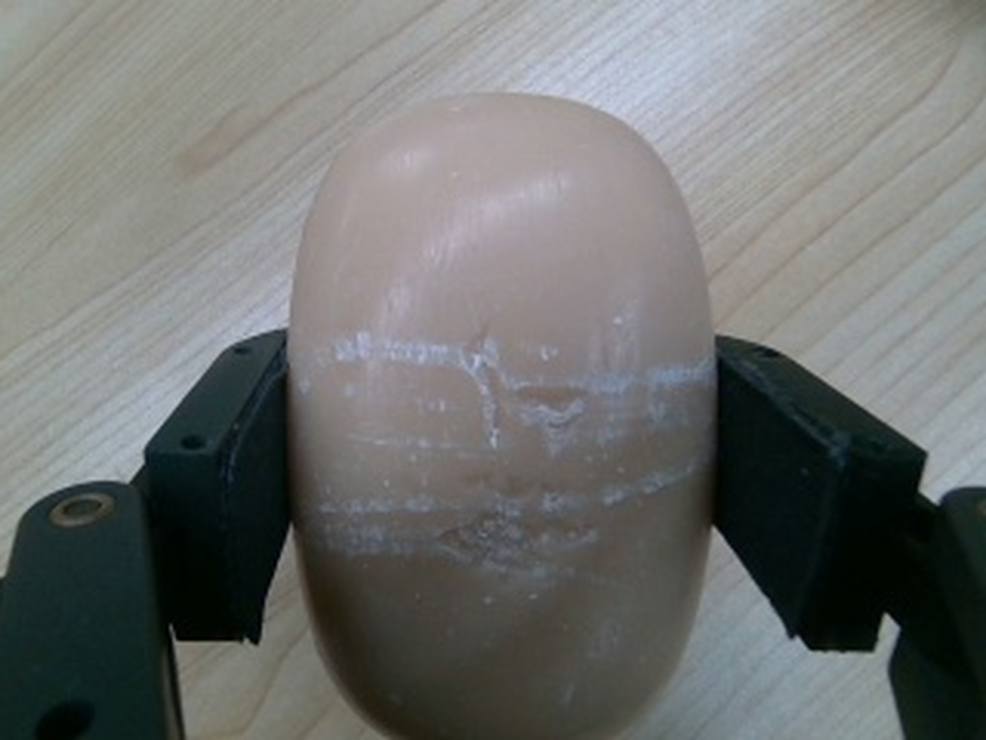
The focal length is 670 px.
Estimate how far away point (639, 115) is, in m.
0.151
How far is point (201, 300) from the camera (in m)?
0.154
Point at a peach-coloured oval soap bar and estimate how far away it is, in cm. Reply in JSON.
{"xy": [503, 337], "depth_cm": 7.5}
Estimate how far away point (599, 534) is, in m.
0.075
